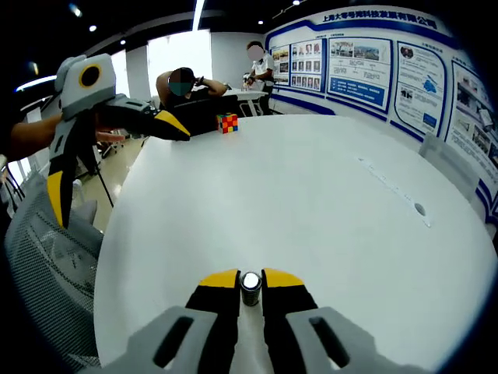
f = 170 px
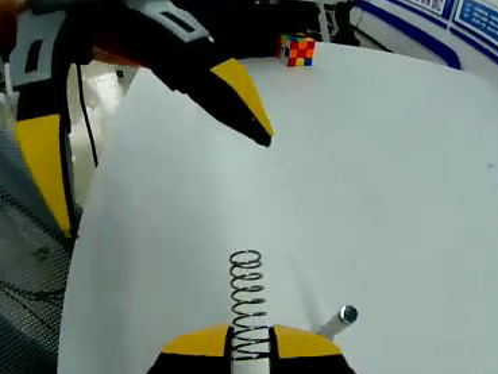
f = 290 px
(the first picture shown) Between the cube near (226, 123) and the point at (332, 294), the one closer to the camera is the point at (332, 294).
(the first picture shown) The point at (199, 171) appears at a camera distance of 32 centimetres.
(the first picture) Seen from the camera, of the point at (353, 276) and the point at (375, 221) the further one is the point at (375, 221).
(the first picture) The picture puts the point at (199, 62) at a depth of 315 centimetres.
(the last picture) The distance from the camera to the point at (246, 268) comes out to 23 centimetres.
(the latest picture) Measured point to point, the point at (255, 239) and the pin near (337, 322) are 11 centimetres apart.
